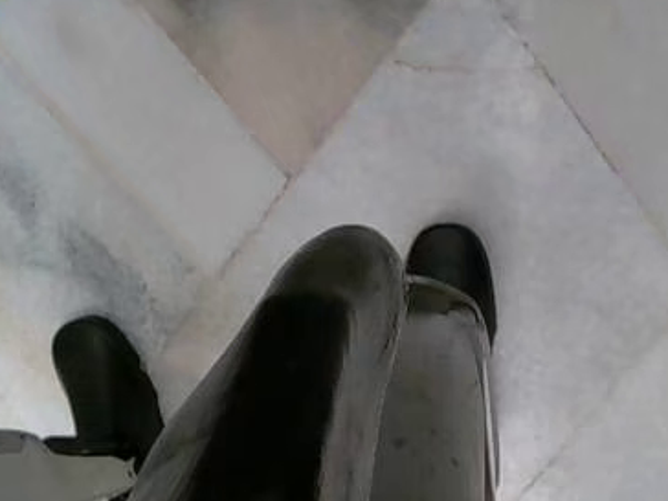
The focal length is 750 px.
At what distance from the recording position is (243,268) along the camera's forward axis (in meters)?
0.656

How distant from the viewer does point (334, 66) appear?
61.9 centimetres

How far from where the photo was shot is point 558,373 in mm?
614

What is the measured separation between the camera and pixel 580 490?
0.625 meters

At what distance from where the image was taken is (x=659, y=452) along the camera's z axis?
60.6 cm

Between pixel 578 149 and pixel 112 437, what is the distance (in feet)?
1.443

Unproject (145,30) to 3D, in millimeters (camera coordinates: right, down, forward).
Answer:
(-158, -187, 649)

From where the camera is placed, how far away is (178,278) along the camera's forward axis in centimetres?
66.9

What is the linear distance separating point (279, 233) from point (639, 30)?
340 millimetres

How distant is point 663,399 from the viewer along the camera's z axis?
0.599 meters

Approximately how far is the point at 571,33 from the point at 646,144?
0.108 m

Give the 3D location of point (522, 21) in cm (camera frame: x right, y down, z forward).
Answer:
(15.2, -18.5, 58.2)

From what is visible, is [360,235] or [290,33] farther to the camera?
[290,33]

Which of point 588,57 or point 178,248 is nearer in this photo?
point 588,57

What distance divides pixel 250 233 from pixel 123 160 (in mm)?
127

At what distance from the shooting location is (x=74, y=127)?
0.674 m

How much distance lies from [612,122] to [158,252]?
0.399m

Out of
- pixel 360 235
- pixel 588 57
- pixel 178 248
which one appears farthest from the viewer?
pixel 178 248

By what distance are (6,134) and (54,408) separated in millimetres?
246

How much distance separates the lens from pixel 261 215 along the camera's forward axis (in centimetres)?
64.7

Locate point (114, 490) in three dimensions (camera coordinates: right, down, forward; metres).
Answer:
(-0.156, 0.174, 0.573)

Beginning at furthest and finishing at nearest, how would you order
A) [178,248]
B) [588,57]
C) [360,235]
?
[178,248], [588,57], [360,235]

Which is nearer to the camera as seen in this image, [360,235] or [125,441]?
[360,235]
